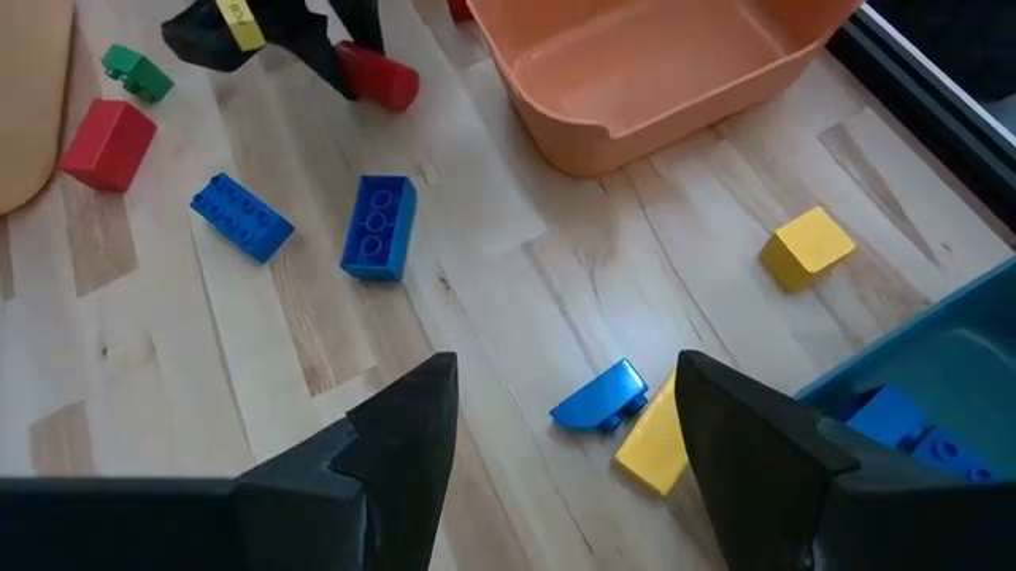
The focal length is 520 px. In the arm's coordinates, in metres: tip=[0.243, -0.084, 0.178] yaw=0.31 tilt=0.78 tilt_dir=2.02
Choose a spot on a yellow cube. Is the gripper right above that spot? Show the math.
Yellow cube: at (810, 245)
Spot straight below the gripper: (580, 459)
Error right in the image ≈ 0.127 m
Error up in the image ≈ 0.103 m
Image right, in the arm's axes = (cos(yaw), sin(yaw)) = (cos(0.31), sin(0.31)) = (0.952, 0.305)
Image up, in the arm's axes = (-sin(yaw), cos(yaw)) = (-0.305, 0.952)
Move = error right * image right + error up * image up = 0.127 * (0.952, 0.305) + 0.103 * (-0.305, 0.952) = (0.089, 0.137) m
Goal = tip + move = (0.243, -0.084) + (0.089, 0.137) = (0.332, 0.053) m
Distance to move = sqrt(0.089^2 + 0.137^2) = 0.163 m
Lined up (within 0.02 m)? 0.163 >= 0.02, so no
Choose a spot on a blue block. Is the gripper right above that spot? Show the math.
Blue block: at (242, 216)
Spot straight below the gripper: (580, 459)
Error right in the image ≈ -0.213 m
Error up in the image ≈ 0.151 m
Image right, in the arm's axes = (cos(yaw), sin(yaw)) = (cos(0.31), sin(0.31)) = (0.952, 0.305)
Image up, in the arm's axes = (-sin(yaw), cos(yaw)) = (-0.305, 0.952)
Move = error right * image right + error up * image up = -0.213 * (0.952, 0.305) + 0.151 * (-0.305, 0.952) = (-0.249, 0.079) m
Goal = tip + move = (0.243, -0.084) + (-0.249, 0.079) = (-0.006, -0.005) m
Distance to move = sqrt((-0.249)^2 + 0.079^2) = 0.261 m
Lined up (within 0.02 m)? 0.261 >= 0.02, so no
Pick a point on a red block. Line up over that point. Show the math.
Red block: at (103, 156)
Spot straight below the gripper: (580, 459)
Error right in the image ≈ -0.326 m
Error up in the image ≈ 0.203 m
Image right, in the arm's axes = (cos(yaw), sin(yaw)) = (cos(0.31), sin(0.31)) = (0.952, 0.305)
Image up, in the arm's axes = (-sin(yaw), cos(yaw)) = (-0.305, 0.952)
Move = error right * image right + error up * image up = -0.326 * (0.952, 0.305) + 0.203 * (-0.305, 0.952) = (-0.372, 0.094) m
Goal = tip + move = (0.243, -0.084) + (-0.372, 0.094) = (-0.129, 0.010) m
Distance to move = sqrt((-0.372)^2 + 0.094^2) = 0.384 m
Lined up before the move (within 0.02 m)? 0.384 >= 0.02, so no
